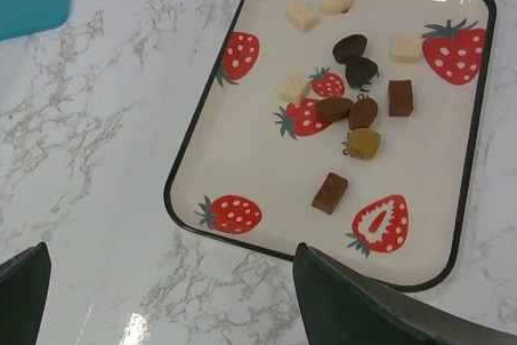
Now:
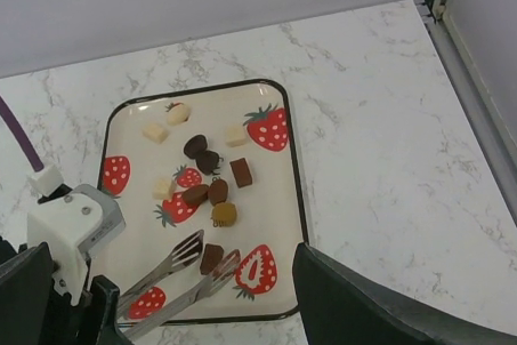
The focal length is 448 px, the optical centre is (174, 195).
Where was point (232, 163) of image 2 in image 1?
[391, 83]
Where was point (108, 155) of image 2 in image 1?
[237, 30]
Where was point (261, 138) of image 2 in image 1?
[438, 62]
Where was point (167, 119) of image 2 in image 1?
[321, 3]
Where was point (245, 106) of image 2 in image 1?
[430, 14]
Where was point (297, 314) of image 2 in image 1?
[414, 294]
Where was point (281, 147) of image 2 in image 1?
[462, 81]
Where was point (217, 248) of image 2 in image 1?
[341, 181]
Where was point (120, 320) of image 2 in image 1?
[202, 226]
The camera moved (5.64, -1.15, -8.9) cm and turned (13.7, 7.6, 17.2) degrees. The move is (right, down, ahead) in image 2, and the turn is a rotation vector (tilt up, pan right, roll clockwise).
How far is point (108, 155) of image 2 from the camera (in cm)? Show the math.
Same point in image 1: (237, 30)
Lens distortion: small
Without the rotation = (237, 30) rotated by (-13.7, -7.6, -17.2) degrees = (143, 141)
Shift in x = 143 − 108 = 35 px
Pixels from centre = 143 − 174 = -31 px
Depth = (focal length × move right − pixels from centre × move ahead) ÷ shift = (448 × 5.64 − (-31) × (-8.9)) ÷ 35 = (2526.72 − 275.9) ÷ 35 = 2250.82 ÷ 35 = 64.3 cm
